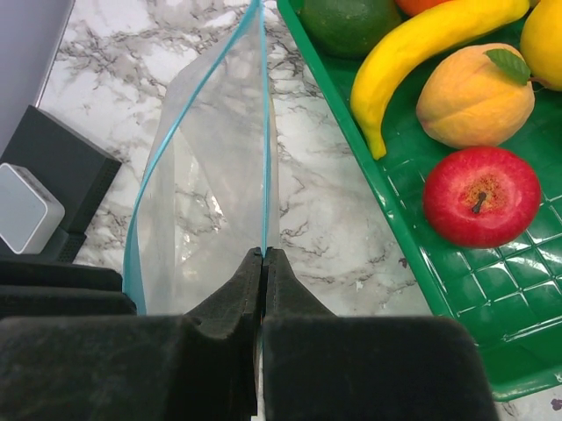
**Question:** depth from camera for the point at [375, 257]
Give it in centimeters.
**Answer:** About 32 cm.

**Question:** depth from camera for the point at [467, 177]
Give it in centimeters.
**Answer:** About 24 cm.

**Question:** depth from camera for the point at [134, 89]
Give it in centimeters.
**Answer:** About 43 cm.

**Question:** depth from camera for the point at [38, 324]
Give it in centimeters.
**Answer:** About 3 cm.

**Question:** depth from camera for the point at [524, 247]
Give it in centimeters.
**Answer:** About 28 cm.

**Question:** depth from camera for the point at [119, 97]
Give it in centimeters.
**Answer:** About 43 cm.

